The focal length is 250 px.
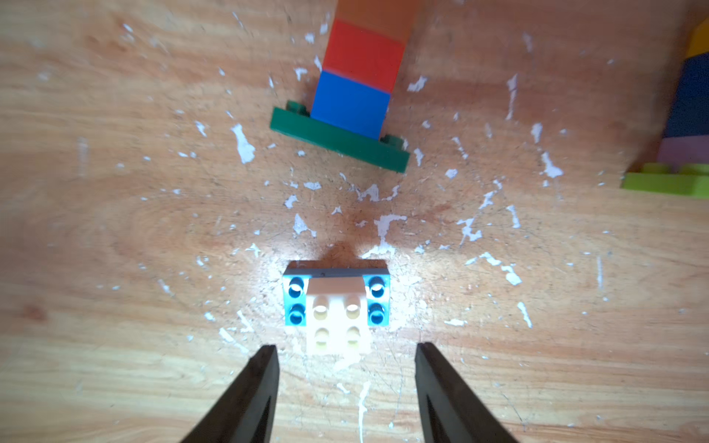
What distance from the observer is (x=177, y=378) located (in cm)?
17.2

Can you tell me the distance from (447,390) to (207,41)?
0.588ft

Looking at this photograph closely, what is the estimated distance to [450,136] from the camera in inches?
5.59

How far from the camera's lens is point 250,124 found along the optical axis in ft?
0.461

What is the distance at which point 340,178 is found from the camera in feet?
0.479

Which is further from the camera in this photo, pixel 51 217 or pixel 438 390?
pixel 51 217

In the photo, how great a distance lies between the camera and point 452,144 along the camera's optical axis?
0.143 m

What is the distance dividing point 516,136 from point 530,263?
0.245 feet

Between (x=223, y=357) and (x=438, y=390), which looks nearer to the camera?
(x=438, y=390)

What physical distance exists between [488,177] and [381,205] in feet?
0.211

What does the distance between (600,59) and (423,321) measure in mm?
171

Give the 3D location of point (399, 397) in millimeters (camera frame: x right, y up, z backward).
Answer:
(37, -119, -175)

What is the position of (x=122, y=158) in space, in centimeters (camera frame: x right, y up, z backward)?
(-13.0, 3.1, -14.4)

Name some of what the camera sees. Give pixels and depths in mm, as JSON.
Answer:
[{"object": "white lego brick", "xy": [338, 322], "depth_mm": 126}, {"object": "light blue plate", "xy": [295, 302], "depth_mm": 147}]

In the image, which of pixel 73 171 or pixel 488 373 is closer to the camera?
pixel 73 171

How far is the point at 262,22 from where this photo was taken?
131mm

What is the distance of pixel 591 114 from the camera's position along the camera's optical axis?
14.0cm

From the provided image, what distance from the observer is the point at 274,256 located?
15.5cm
